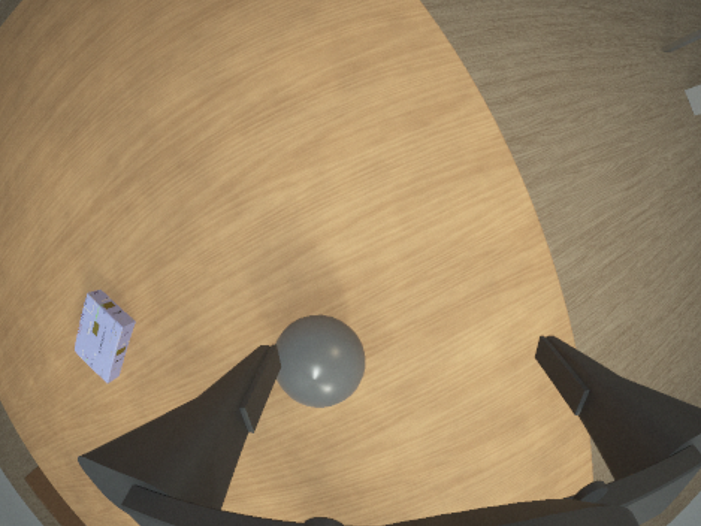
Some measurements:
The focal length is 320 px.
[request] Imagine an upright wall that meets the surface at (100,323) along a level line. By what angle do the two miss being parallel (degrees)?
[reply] 90 deg
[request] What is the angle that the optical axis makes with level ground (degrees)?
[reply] 86 deg
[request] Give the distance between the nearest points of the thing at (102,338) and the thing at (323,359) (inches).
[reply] 5.0 inches
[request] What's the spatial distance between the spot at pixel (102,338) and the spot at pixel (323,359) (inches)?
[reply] 7.5 inches
